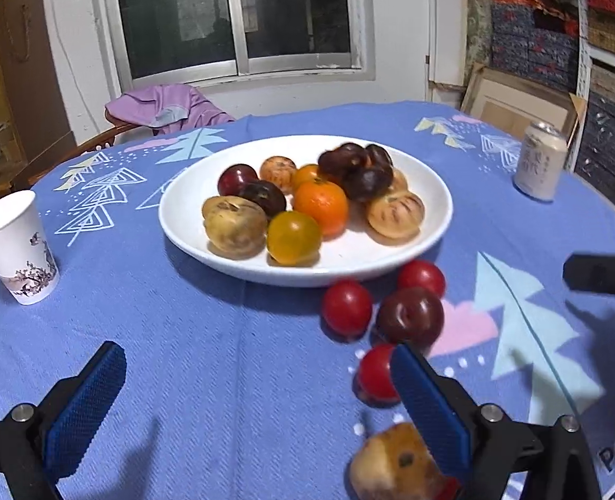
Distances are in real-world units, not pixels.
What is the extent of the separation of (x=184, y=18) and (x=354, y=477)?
1.583m

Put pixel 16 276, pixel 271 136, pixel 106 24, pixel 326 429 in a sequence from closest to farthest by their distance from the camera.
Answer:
1. pixel 326 429
2. pixel 16 276
3. pixel 271 136
4. pixel 106 24

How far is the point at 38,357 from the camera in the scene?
0.161 meters

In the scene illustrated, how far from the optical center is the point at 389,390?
0.145 m

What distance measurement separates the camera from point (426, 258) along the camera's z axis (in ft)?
0.818

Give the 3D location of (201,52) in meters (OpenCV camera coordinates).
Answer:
(-0.442, -0.897, 1.208)

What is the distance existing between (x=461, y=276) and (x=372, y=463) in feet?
0.551

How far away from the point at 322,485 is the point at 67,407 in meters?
0.116

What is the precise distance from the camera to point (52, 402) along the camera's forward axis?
58mm

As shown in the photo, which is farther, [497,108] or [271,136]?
[497,108]

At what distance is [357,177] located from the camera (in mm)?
242

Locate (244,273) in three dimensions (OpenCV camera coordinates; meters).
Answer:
(-0.038, 0.015, 0.194)

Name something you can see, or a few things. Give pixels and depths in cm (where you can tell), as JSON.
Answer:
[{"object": "paper cup", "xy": [14, 247], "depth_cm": 17.2}, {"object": "yellow-green fruit", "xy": [293, 239], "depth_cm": 21.3}, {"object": "tan spotted fruit", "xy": [393, 469], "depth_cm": 10.4}, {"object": "white plate", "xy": [430, 234]}, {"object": "dark plum", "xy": [410, 315], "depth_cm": 16.5}, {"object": "bench", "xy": [209, 434], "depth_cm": 14.0}]

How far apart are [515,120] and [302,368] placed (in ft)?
4.656

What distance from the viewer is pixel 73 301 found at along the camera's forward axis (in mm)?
208

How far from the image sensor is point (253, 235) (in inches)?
8.86

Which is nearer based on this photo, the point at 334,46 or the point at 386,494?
the point at 386,494

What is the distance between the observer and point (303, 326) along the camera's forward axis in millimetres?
199
